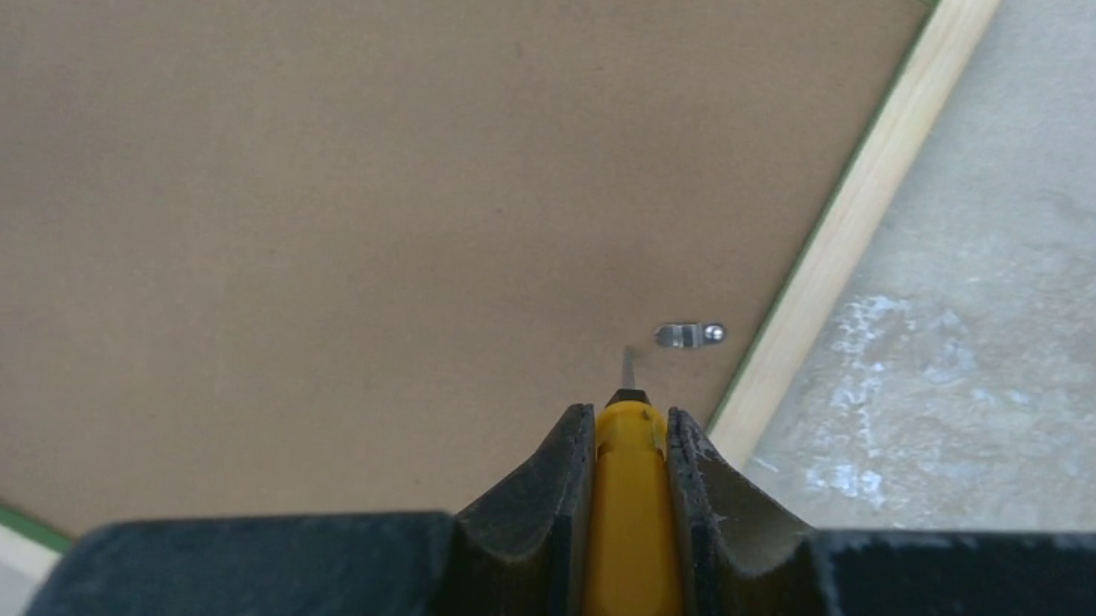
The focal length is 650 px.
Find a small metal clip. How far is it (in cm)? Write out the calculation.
Position in the image: (676, 334)
Edge pixels: (655, 335), (725, 335)
Apparent size = 725 − 655 = 70 px
Actual size ≈ 2.3 cm
Depth = focal length × actual size / apparent size = 650 × 2.3 / 70 = 21.4 cm
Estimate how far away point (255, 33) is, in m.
0.21
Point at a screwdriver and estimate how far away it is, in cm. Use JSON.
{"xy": [633, 592], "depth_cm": 8.7}
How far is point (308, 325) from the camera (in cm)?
22.6
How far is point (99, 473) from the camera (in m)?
0.24
